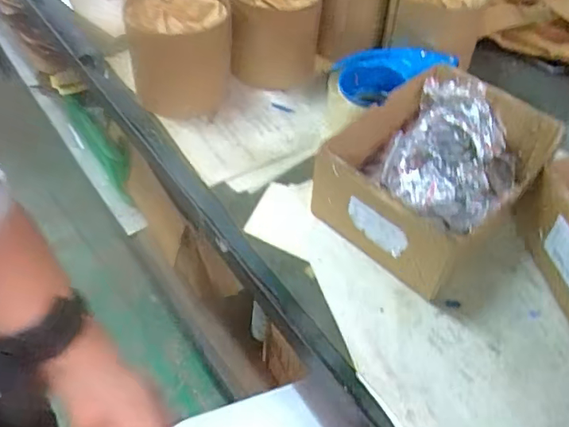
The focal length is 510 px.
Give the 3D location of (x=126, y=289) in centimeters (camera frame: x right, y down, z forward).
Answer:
(-40.9, 19.8, 132.8)

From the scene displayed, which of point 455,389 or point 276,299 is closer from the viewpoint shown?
point 455,389

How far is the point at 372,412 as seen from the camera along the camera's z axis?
0.404 meters

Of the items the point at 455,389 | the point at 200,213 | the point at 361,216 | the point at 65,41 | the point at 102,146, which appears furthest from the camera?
the point at 102,146

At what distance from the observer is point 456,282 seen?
1.565 feet

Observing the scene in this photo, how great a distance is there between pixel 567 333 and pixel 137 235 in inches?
31.80

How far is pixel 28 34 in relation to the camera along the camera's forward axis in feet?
3.658

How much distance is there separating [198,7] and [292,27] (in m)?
0.116

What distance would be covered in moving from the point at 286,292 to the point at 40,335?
205mm

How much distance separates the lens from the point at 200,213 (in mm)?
524

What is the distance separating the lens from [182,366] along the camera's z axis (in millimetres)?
1247

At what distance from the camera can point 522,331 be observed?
450mm

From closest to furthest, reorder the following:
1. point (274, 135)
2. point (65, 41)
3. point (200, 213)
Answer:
point (200, 213) < point (274, 135) < point (65, 41)

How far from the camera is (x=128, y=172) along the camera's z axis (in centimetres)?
101.7

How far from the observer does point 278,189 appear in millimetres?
550

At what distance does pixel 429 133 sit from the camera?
52.2 cm

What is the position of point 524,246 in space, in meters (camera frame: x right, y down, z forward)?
(0.233, 0.032, 0.502)

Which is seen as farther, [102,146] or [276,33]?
[102,146]

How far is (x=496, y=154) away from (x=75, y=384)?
443 mm

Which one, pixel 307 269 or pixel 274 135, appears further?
pixel 274 135

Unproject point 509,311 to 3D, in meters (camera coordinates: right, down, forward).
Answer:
(0.202, 0.088, 0.463)

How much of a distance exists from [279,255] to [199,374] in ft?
2.811
